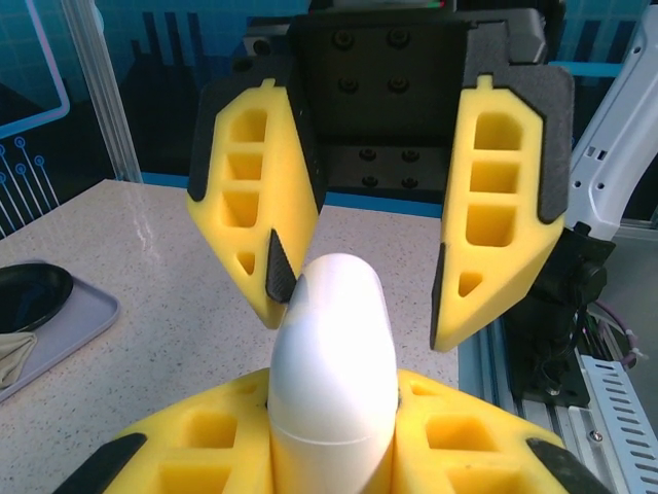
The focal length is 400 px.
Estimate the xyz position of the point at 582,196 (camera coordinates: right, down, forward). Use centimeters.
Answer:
(22.7, -4.5, 35.5)

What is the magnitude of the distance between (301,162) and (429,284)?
0.439 m

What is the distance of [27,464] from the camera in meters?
0.336

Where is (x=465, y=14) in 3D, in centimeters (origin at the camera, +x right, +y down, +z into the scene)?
(3.7, -6.3, 10.7)

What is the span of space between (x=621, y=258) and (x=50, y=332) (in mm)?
769

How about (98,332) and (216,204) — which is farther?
(98,332)

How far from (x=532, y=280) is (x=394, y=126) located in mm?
71

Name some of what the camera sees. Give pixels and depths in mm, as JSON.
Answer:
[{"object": "black dish", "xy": [30, 293], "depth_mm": 499}, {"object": "white pebble-like charging case", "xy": [331, 354], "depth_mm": 59}, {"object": "lilac tray", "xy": [71, 319], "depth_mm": 475}]

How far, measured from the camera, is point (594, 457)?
338mm

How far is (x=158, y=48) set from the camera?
28.45 inches

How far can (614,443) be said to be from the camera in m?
0.347

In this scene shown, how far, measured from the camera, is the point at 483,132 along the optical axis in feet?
0.329

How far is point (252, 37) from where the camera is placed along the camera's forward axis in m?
0.130

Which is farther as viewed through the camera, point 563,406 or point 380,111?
point 563,406

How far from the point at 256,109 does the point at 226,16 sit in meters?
0.673

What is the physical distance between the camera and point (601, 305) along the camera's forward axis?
480mm

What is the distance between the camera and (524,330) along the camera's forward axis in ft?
1.418

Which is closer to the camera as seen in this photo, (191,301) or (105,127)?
(191,301)
